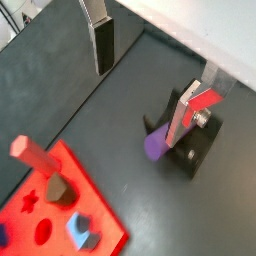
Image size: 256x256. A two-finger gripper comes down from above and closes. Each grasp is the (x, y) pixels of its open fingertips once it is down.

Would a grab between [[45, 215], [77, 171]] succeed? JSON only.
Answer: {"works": true}

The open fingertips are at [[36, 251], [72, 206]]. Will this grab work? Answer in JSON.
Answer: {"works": false, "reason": "finger_hits_object"}

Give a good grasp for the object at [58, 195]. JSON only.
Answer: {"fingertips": [[48, 208], [77, 177]]}

